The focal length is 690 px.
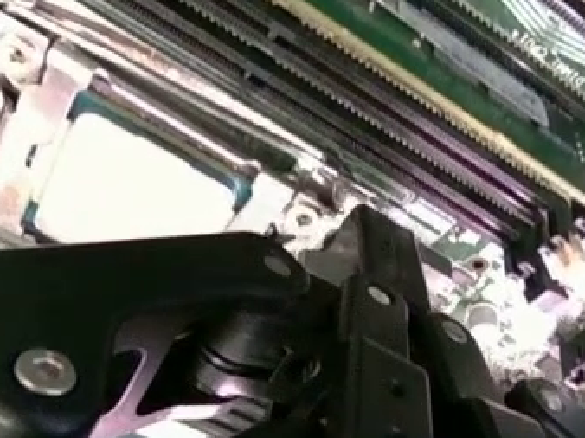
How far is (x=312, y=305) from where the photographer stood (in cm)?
11.5

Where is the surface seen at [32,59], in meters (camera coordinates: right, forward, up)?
(-0.053, 0.146, 0.032)

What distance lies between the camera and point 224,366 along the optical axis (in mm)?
110

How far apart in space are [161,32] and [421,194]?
6.5 cm

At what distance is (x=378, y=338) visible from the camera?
10.4cm

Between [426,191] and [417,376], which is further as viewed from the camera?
[426,191]

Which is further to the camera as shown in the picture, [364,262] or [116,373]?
[364,262]

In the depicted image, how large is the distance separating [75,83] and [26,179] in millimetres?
32

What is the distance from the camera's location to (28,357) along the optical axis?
0.075 meters

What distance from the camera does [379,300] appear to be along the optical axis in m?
0.117

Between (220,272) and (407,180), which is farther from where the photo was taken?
(407,180)

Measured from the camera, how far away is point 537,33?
0.429 ft

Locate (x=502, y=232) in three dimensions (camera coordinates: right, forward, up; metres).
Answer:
(0.048, 0.156, -0.003)

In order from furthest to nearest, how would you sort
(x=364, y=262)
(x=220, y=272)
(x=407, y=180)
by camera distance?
(x=407, y=180) > (x=364, y=262) > (x=220, y=272)

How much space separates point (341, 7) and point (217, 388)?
0.062 metres

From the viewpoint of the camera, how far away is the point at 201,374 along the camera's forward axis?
0.111 meters

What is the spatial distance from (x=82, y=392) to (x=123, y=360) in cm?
2.3

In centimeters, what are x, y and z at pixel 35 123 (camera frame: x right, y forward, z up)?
(-5.6, 15.5, 2.1)

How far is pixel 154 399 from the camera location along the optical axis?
10.6 cm

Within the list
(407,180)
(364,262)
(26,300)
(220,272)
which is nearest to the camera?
(26,300)

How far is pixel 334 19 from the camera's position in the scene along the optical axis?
10.2 centimetres

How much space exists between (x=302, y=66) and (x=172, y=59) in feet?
0.088

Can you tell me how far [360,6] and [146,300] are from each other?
56mm
